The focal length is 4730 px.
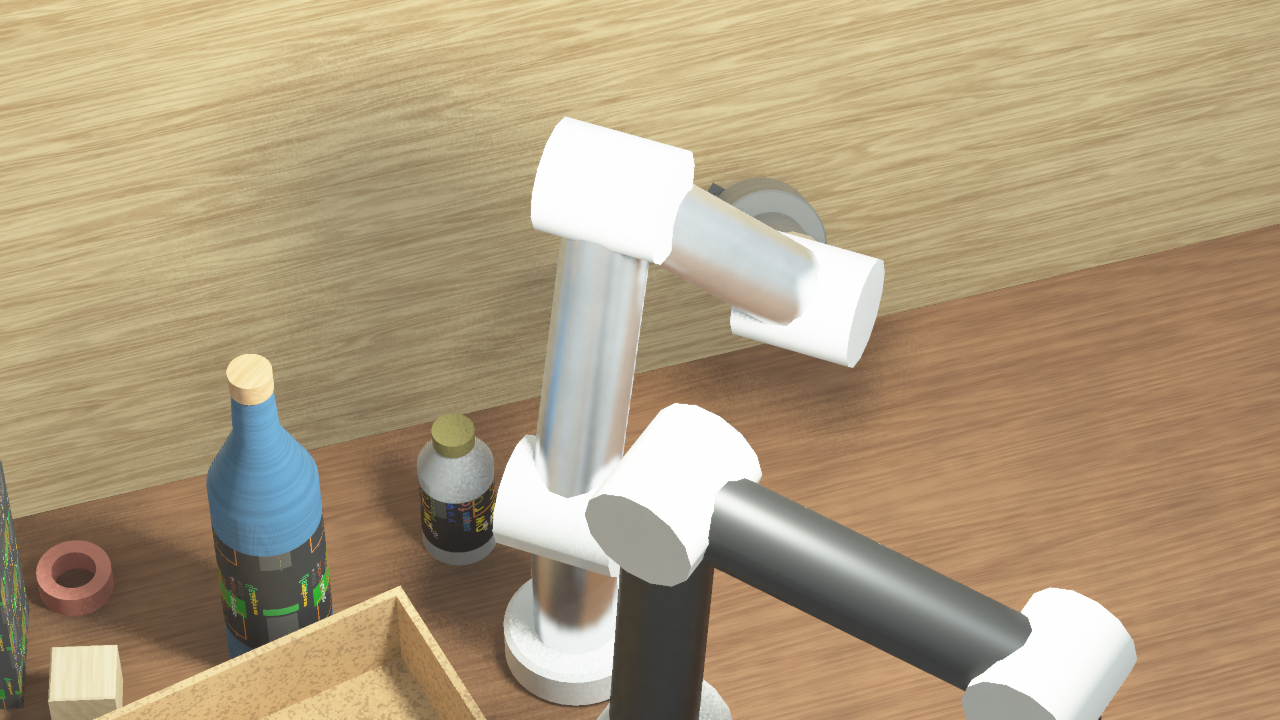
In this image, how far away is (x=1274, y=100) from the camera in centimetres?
383.9

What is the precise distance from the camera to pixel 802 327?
10.493ft

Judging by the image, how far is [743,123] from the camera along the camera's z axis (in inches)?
144.63

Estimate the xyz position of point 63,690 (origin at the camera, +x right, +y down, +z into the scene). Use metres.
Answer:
(-0.397, 0.228, 3.259)

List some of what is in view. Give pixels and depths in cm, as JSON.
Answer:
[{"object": "bottle", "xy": [456, 492], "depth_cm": 331.6}]

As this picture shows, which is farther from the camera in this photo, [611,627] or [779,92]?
[779,92]

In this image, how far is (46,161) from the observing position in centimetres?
348.3

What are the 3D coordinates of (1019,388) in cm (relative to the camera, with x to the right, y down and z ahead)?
(27.9, 2.1, 347.8)

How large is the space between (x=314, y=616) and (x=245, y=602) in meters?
0.054

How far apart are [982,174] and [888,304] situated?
0.155 m

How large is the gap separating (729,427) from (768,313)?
0.279 m

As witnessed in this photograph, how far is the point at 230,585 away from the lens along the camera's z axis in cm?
324.3

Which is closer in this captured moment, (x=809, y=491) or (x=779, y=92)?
(x=809, y=491)

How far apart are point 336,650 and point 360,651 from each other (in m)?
0.022

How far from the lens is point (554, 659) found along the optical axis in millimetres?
3284

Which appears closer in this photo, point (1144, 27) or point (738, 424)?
point (738, 424)

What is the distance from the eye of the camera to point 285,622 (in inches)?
128.33

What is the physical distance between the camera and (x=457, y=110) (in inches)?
140.50
